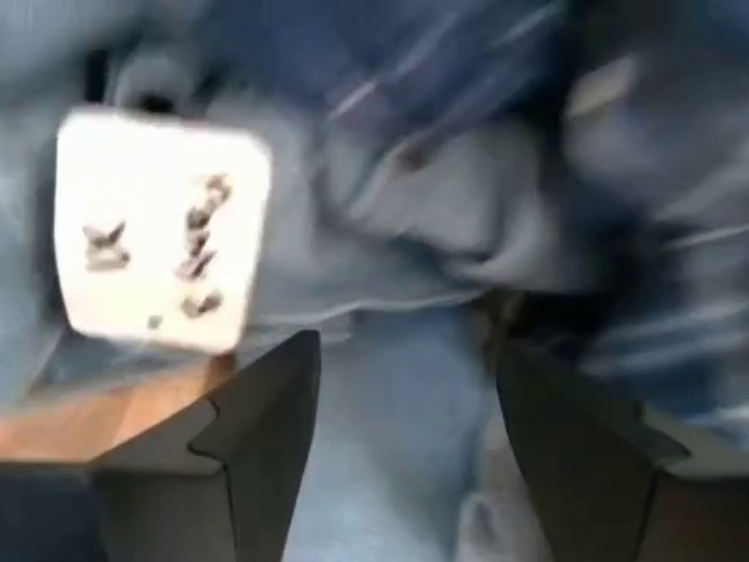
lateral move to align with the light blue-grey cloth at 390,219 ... Left 0.2 cm
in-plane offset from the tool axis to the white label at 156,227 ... Left 4.7 cm and up 3.2 cm
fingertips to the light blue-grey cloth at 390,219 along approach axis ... 1.7 cm
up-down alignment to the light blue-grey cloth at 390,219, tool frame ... Up 2.9 cm
